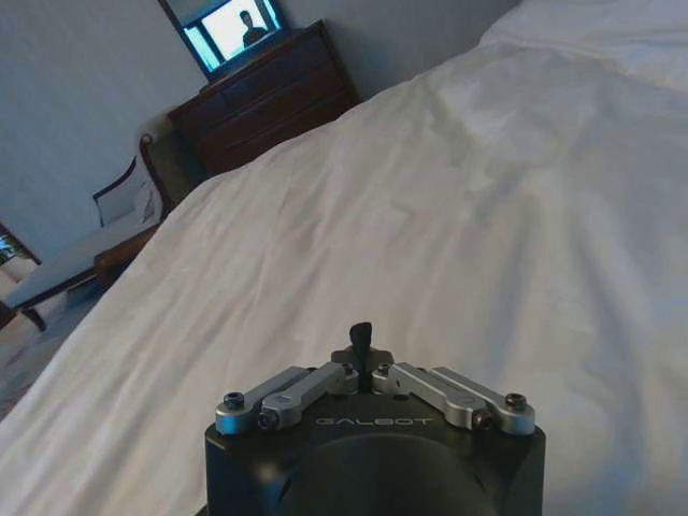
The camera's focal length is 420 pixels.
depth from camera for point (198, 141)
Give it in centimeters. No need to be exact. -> roughly 284 cm
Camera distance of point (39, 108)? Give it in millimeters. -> roughly 3197 mm
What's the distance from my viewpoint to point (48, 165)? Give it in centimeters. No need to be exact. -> roughly 342 cm
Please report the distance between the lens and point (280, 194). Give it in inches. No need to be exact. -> roughly 35 in
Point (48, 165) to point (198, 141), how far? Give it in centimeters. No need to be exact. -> roughly 154 cm
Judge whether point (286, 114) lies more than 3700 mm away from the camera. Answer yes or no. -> no
